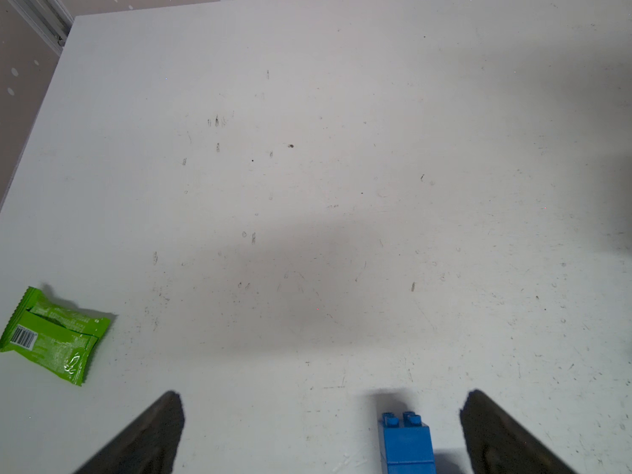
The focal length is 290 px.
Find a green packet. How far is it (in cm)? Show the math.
Position in the image: (49, 333)
Edge pixels: (11, 317), (92, 351)
Apparent size = sqrt((92 - 11)^2 + (351 - 317)^2) = 88 px
Actual size ≈ 8.0 cm
Depth = focal length * actual size / apparent size = 290 * 8.0 / 88 = 26.4 cm
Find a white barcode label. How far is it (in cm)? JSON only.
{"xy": [23, 337], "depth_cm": 24.6}
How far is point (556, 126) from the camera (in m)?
0.313
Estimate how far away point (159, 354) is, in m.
0.251
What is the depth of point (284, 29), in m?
0.393
